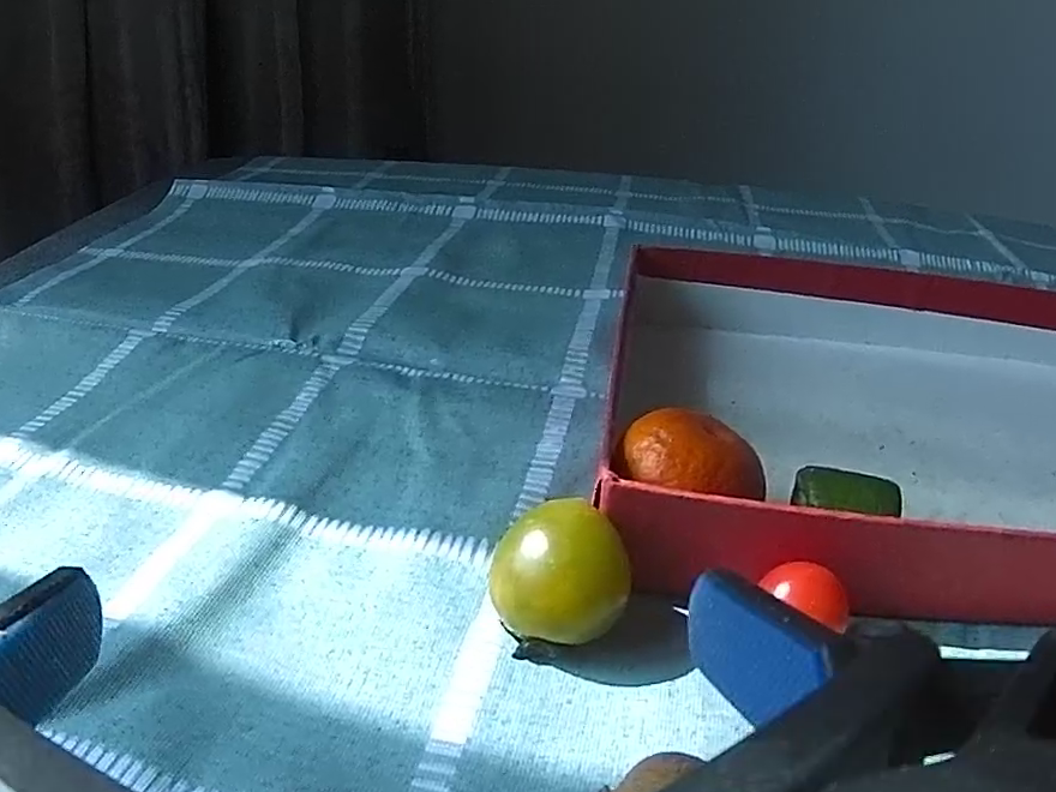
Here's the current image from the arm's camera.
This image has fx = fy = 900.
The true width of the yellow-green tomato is 3.3 cm.
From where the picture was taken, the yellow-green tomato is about 20.0 cm away.
